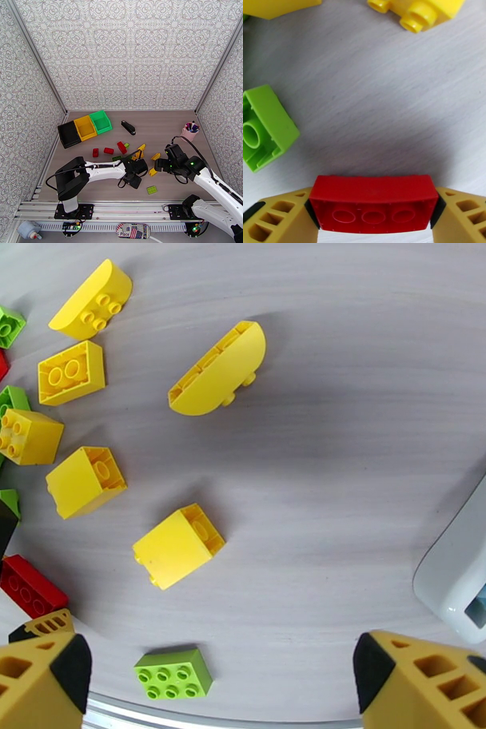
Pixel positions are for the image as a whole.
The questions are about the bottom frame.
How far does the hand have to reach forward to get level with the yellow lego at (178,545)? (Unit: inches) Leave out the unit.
3.5
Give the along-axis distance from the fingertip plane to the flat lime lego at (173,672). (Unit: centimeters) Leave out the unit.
6.5
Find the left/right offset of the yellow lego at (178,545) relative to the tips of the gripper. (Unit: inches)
left 1.2
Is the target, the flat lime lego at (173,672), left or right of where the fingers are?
left
